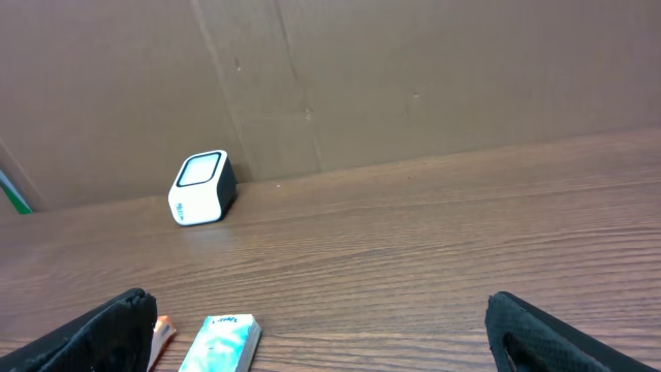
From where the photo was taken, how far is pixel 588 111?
1.709 ft

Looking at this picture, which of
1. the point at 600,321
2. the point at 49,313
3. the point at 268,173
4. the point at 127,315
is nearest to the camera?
the point at 127,315

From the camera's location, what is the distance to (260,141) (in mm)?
653

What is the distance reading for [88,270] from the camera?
51.8 cm

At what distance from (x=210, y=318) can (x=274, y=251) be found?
139mm

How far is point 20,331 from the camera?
42.0 cm

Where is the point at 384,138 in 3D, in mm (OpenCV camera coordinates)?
(103, -82, 605)

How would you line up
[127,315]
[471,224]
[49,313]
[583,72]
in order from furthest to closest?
[583,72] → [49,313] → [471,224] → [127,315]

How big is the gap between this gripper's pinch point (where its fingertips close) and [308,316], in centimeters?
25.9

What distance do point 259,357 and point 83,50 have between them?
26.35 inches

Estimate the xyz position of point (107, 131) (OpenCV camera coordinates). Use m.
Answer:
(-0.474, -0.114, 0.717)

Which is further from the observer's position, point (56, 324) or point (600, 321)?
point (56, 324)

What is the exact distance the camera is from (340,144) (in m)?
0.625

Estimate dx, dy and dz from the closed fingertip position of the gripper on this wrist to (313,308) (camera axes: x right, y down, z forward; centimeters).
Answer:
(-1.4, 9.2, 24.8)

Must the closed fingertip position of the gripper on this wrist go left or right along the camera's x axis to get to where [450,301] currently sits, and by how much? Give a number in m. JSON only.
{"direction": "right", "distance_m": 0.115}

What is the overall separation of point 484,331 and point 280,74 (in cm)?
48.9

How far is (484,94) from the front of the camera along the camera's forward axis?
537mm

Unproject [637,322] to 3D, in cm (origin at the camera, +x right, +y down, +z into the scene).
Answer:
(23.6, 10.5, 25.3)

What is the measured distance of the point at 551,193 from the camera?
1.385 ft

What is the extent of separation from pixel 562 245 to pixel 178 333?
0.412m

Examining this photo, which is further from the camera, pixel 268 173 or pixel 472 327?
pixel 268 173

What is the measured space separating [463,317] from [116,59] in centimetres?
71.5

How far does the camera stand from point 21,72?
27.17 inches

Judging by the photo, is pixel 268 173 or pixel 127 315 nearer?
pixel 127 315

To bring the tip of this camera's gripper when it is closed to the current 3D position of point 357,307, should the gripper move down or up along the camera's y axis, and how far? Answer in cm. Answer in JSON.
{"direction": "down", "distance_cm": 8.6}

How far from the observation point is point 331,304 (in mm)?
343

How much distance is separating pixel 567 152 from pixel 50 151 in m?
1.054
